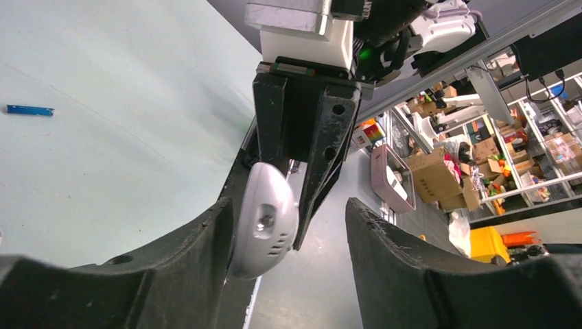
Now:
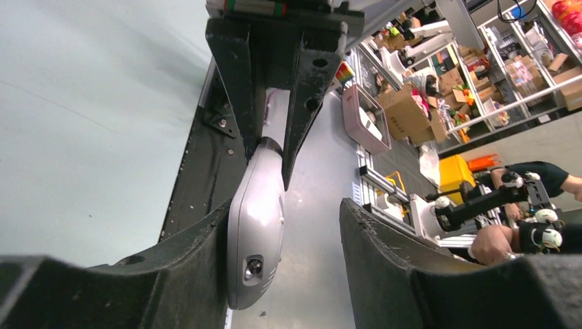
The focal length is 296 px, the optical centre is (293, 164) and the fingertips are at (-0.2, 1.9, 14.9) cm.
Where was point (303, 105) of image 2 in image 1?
[321, 154]
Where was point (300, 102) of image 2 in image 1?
[319, 150]
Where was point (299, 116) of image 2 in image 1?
[318, 165]
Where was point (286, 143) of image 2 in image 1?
[303, 192]
